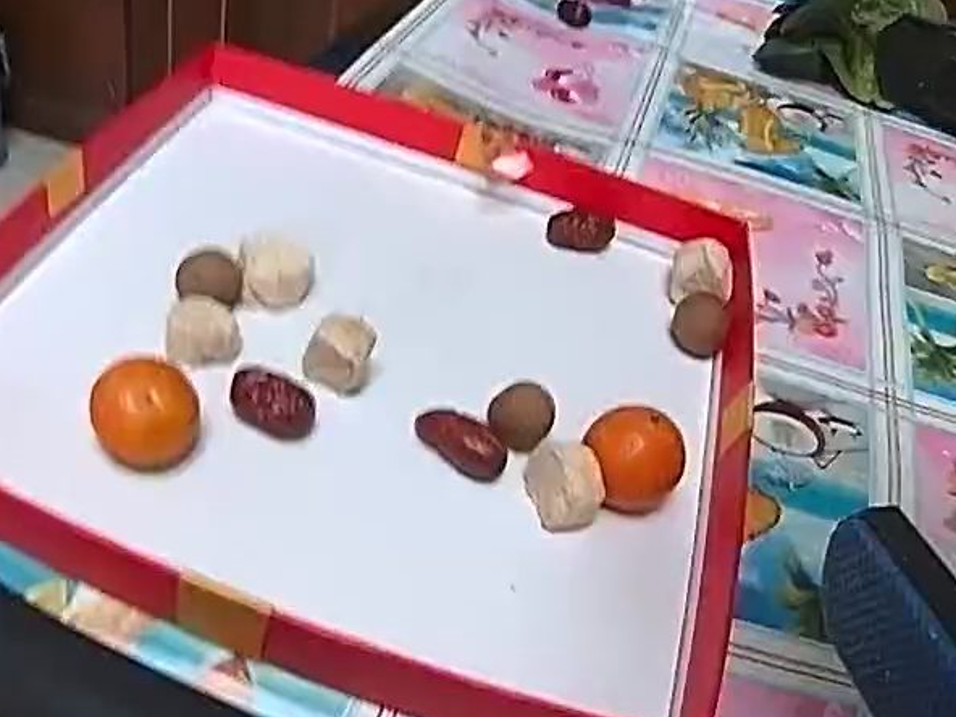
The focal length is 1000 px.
Which side of the image has the tangerine at [138, 407] in it, right or left? Left
Is a leftward sweep from the image centre the one that risks meeting the tangerine at [138, 407]? Yes
